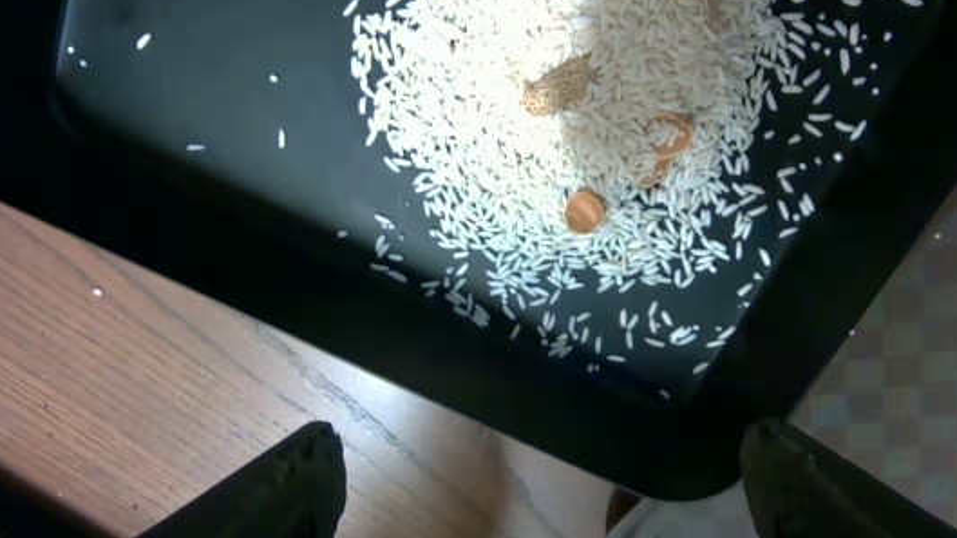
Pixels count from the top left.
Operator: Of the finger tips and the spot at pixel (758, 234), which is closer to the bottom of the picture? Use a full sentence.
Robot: The finger tips are nearer the bottom of the picture than the spot at pixel (758, 234).
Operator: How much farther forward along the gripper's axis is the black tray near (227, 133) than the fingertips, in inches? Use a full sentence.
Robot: The remaining forward travel before the fingers are even with the black tray near (227, 133) is 4.9 inches.
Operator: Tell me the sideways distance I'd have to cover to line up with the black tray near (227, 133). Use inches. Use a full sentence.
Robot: The left-right offset of the black tray near (227, 133) with respect to the end effector is 4.1 inches to the left.
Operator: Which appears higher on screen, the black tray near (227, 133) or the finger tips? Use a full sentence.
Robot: The black tray near (227, 133) is higher in the photo.
